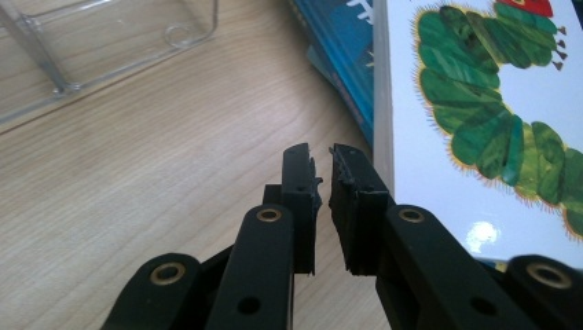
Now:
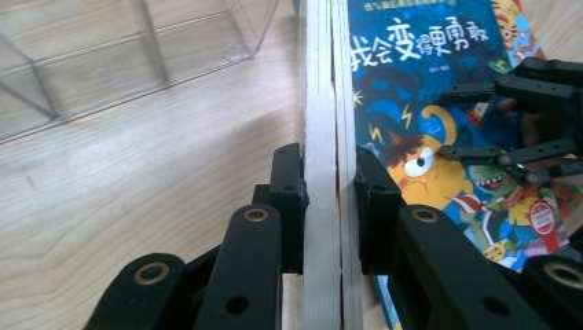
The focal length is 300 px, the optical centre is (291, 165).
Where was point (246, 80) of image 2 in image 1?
[206, 71]
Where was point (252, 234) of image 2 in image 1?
on the gripper
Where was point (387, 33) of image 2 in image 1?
out of view
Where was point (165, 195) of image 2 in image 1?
[83, 288]
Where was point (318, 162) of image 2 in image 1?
moved
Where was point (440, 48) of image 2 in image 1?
out of view
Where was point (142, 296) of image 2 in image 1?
on the gripper
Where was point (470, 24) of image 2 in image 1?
out of view
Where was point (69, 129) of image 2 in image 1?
out of view
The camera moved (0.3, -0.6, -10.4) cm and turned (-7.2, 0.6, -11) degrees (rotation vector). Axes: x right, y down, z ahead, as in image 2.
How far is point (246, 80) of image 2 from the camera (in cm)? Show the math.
Match in image 1: (206, 71)
Lens distortion: small
With the camera's turn undone = (206, 71) rotated by (7.2, -0.6, 11) degrees = (222, 12)
Parallax in y = 12 - 80 = -68 px
Pixels from centre = 12 - 165 = -153 px
Depth = (focal length * move down - pixels from centre * move ahead) / parallax = (300 * (-0.6) - (-153) * (-10.4)) / (-68) = (-180 - 1591.2) / (-68) = -1771.2 / (-68) = 26.0 cm
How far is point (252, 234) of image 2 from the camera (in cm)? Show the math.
Match in image 1: it moves with the camera, so can't triangulate
Estimated depth ≈ 6.7 cm
